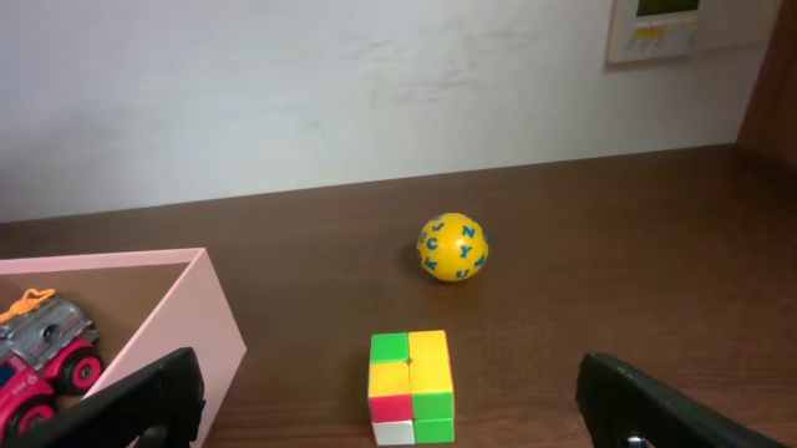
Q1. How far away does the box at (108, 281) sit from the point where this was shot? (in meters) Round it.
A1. 0.29 m or so.

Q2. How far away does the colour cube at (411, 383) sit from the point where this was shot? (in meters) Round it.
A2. 0.23 m or so.

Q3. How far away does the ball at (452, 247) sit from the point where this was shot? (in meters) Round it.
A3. 0.36 m or so.

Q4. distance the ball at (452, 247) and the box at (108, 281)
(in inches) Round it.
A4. My estimate is 11 in.

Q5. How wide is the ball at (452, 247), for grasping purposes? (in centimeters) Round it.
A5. 6 cm, roughly.

